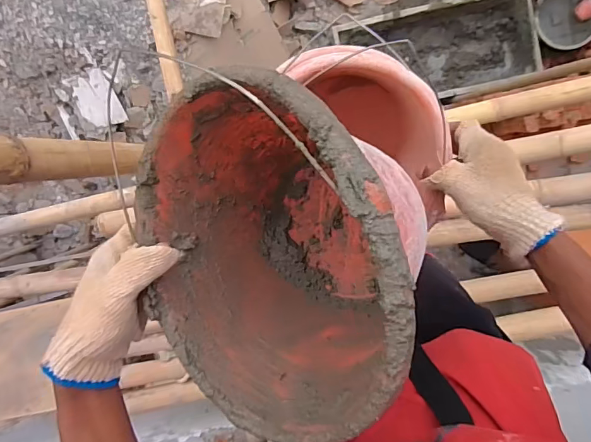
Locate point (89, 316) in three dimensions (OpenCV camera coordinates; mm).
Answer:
(-159, 73, 337)

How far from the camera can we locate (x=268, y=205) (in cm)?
46.4

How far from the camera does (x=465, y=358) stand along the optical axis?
19.46 inches

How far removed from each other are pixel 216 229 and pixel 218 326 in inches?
3.51

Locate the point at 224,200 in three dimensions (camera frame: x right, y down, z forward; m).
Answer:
(-0.068, -0.020, 0.417)

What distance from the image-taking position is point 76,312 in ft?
1.129

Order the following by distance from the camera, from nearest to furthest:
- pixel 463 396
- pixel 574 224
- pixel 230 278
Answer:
pixel 230 278 → pixel 463 396 → pixel 574 224

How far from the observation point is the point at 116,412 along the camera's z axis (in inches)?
14.43

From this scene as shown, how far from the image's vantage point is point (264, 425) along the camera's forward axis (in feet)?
1.067

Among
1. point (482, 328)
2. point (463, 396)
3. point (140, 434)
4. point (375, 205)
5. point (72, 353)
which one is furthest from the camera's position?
point (140, 434)

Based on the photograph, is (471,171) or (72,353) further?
(471,171)

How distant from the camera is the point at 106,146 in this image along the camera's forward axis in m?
0.647

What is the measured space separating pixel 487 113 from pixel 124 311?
1152 mm

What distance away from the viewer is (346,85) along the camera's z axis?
57.6 cm

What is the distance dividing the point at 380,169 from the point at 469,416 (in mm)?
264

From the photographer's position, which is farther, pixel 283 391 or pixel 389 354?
pixel 283 391

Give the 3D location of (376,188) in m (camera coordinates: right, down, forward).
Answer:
(0.043, -0.018, 0.245)

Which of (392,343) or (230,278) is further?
(230,278)

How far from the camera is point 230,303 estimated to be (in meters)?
0.402

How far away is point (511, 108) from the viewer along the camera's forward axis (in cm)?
122.4

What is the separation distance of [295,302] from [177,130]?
21.8 centimetres

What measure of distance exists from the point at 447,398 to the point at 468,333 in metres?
0.095

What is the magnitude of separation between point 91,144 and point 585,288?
61.4 centimetres
